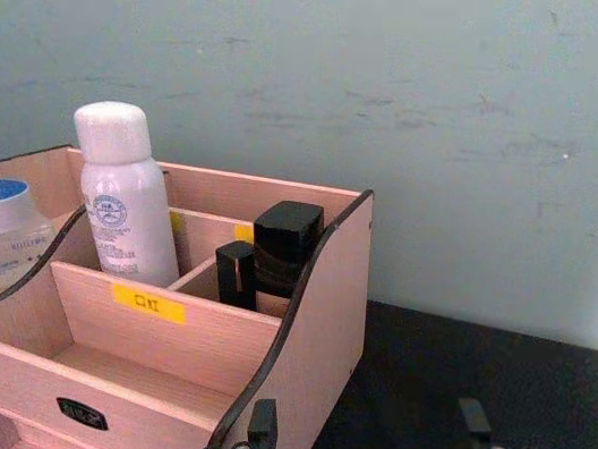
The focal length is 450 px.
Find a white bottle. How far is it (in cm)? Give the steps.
Position in the image: (124, 186)
Edge pixels: (86, 204), (164, 187)
Size in pixels = √((164 − 86)² + (204 − 187)²) = 80 px
Physical size ≈ 4.2 cm
Depth = focal length × physical size / size in pixels = 450 × 4.2 / 80 = 23.6 cm
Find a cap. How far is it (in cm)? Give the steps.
Position in the image: (113, 136)
Edge pixels: (107, 102), (117, 163)
Size in pixels = √((117 − 107)² + (163 − 102)²) = 62 px
Physical size ≈ 3.2 cm
Depth = focal length × physical size / size in pixels = 450 × 3.2 / 62 = 23.2 cm
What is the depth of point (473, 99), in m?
0.337
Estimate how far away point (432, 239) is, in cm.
40.1
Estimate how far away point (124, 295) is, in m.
0.250
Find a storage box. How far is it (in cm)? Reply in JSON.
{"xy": [130, 374], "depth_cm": 27.0}
